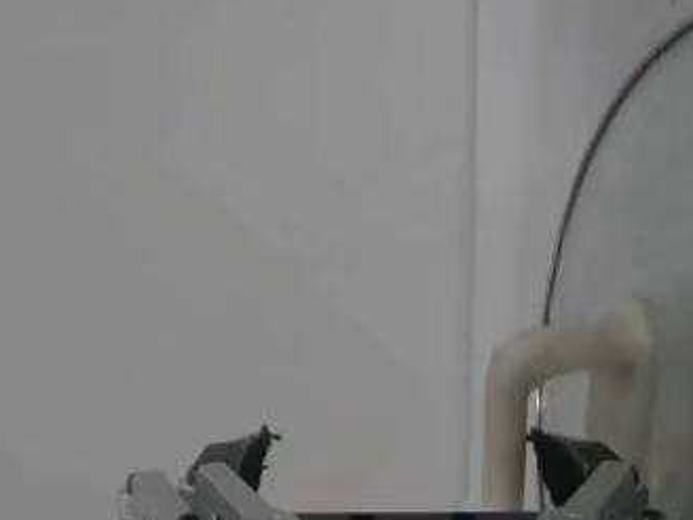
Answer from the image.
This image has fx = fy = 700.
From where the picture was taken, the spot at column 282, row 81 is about 0.519 m away.
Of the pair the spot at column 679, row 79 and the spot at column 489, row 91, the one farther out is the spot at column 489, row 91.
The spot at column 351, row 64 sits 0.524 m from the camera.
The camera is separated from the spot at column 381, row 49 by 0.527 m.
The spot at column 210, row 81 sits 0.512 m from the camera.
